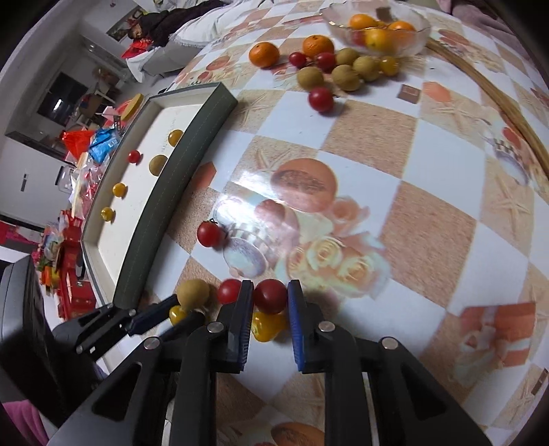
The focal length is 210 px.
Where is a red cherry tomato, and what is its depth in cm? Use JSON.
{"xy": [269, 295], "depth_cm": 11.5}
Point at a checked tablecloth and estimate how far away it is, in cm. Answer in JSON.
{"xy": [428, 219], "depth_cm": 10.8}
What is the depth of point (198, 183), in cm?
20.1
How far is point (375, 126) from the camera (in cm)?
13.5
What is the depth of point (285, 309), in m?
0.13
